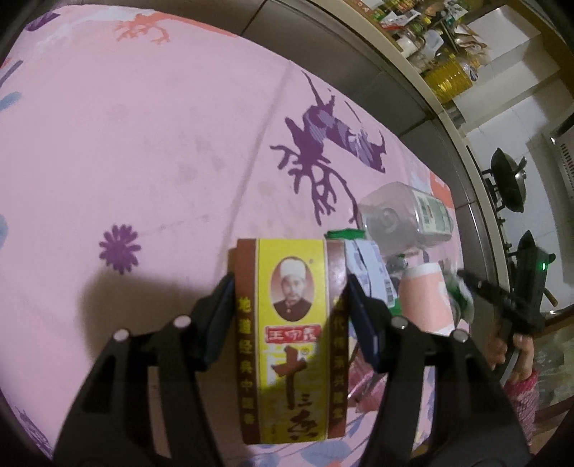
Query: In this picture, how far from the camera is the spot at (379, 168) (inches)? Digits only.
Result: 10.8
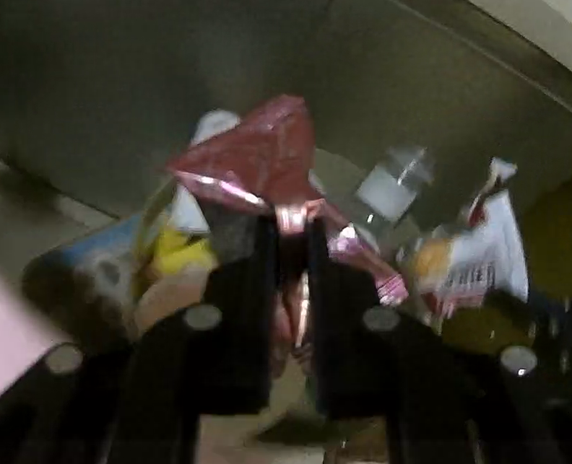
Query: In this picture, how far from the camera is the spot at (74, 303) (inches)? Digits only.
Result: 16.0
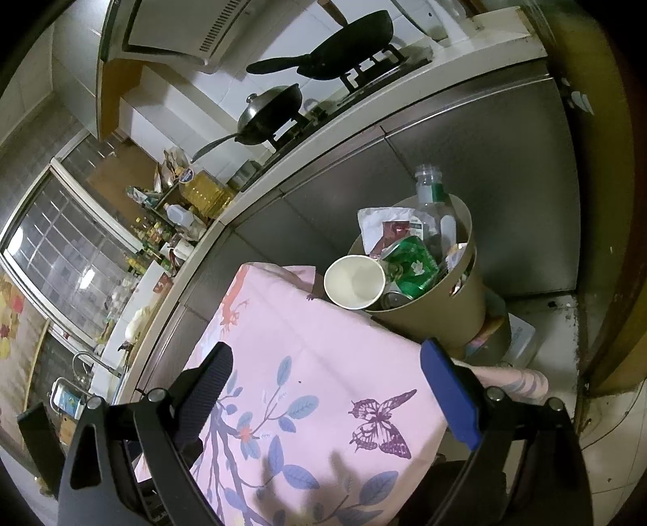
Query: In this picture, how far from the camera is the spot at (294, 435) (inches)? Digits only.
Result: 9.2
